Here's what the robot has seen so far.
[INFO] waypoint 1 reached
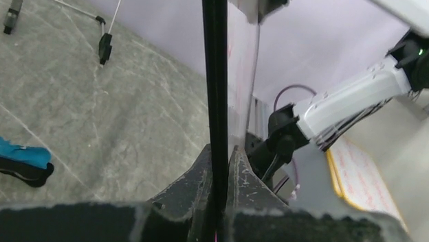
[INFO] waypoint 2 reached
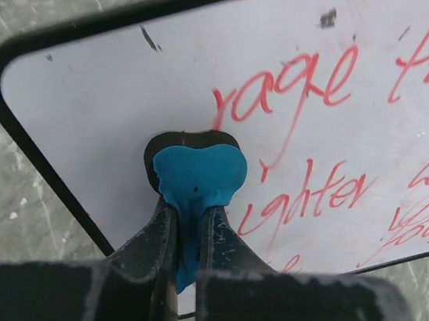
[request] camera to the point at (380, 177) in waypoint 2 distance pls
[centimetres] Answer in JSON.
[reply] {"value_cm": 16.9}
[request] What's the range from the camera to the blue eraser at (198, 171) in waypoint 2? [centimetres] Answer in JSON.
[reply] {"value_cm": 12.3}
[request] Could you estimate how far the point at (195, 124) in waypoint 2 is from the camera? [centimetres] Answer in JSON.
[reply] {"value_cm": 12.6}
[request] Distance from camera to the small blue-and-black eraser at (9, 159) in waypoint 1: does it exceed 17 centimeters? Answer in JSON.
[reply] {"value": true}
